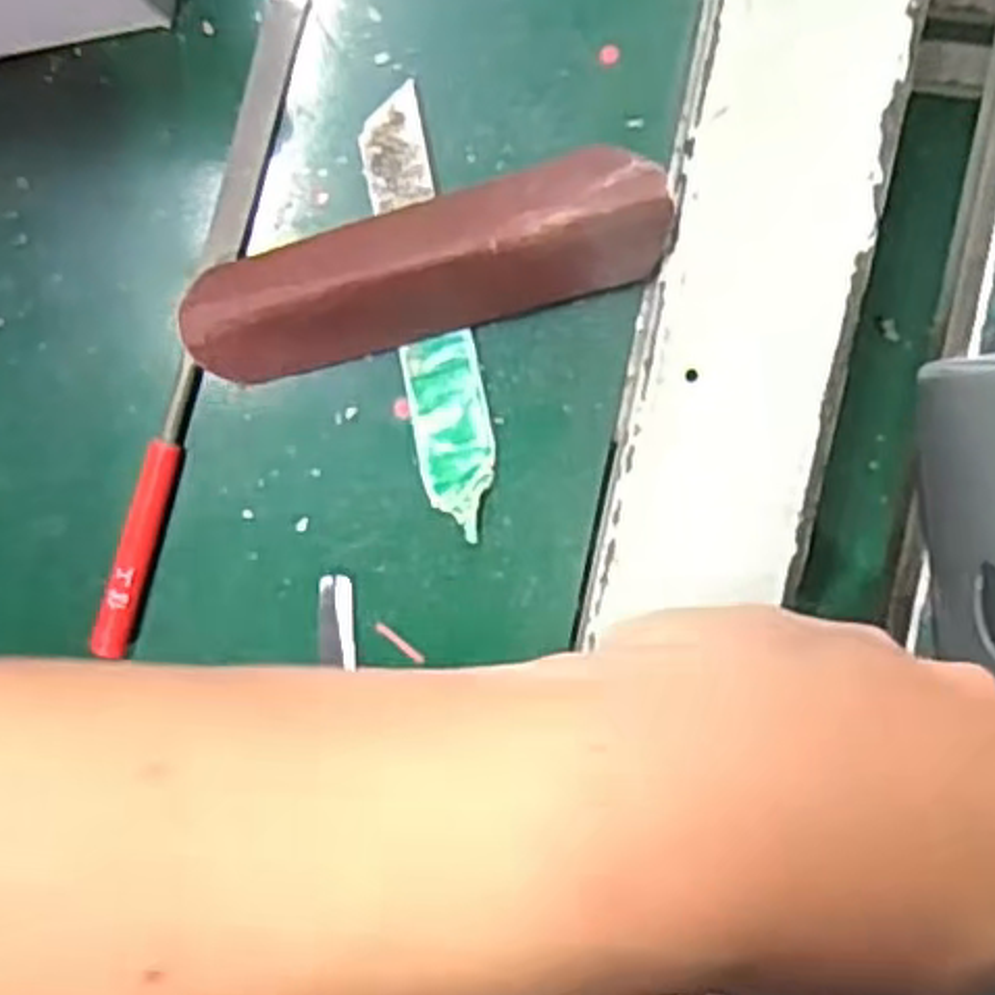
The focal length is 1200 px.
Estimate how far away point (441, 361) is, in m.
0.308
